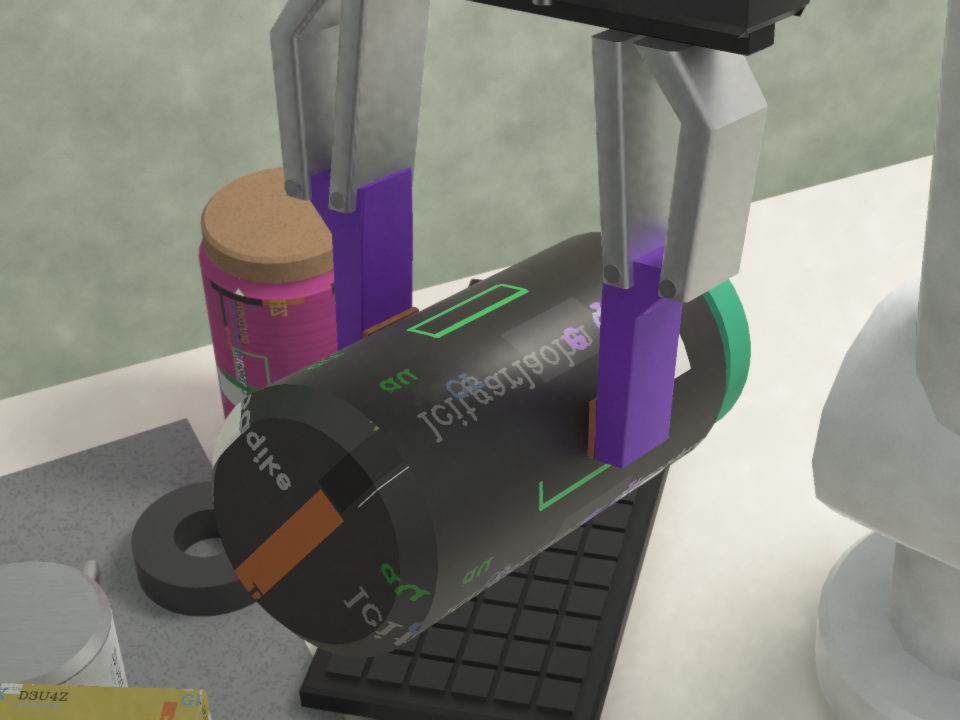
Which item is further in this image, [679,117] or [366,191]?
[366,191]

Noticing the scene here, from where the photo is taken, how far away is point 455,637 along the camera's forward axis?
0.978 meters

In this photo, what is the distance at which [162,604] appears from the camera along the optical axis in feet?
3.355

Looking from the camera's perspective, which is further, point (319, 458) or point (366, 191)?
point (366, 191)

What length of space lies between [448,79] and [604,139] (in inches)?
38.72

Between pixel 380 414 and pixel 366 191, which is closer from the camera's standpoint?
pixel 380 414

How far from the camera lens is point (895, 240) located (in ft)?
3.993

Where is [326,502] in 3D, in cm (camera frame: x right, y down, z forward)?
(-3.4, 3.2, 49.5)

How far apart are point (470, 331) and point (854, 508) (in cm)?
40.1

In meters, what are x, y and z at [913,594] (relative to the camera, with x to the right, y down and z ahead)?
(0.180, 0.097, 0.914)

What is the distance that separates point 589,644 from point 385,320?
1.412 ft

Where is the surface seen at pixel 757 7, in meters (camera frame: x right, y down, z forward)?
(0.059, -0.074, 0.465)

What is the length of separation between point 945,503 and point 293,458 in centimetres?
42.0

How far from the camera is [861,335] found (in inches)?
34.37

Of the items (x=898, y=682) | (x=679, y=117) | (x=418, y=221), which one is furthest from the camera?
(x=418, y=221)

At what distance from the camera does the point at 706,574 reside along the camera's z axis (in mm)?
1026

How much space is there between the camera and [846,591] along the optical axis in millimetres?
965

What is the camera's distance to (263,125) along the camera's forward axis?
143.8 cm

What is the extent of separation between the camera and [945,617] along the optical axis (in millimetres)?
903

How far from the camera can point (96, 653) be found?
33.82 inches

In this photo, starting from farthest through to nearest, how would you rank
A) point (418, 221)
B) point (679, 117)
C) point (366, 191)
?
point (418, 221), point (366, 191), point (679, 117)

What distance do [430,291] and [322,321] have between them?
199mm

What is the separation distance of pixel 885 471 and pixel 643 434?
0.356m
